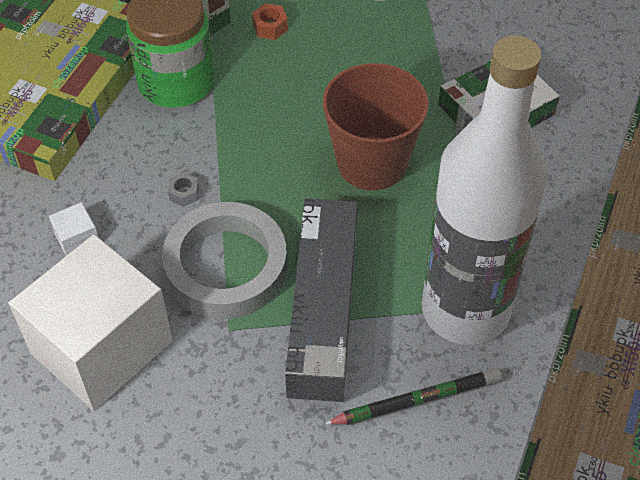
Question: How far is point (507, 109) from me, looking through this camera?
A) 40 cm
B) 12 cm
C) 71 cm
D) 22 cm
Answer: C)

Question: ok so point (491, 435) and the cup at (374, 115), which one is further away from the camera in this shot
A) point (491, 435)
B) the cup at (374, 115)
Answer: B)

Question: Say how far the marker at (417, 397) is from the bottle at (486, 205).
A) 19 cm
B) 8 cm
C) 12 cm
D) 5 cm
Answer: A)

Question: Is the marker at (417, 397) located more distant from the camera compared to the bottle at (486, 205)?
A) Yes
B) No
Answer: A)

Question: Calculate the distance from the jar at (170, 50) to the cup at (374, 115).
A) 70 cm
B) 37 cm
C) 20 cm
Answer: C)

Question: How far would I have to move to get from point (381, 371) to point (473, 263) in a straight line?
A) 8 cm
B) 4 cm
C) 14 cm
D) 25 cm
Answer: C)

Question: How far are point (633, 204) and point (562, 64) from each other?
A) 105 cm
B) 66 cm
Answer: A)

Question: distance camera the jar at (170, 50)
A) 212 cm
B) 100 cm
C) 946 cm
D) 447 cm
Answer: B)

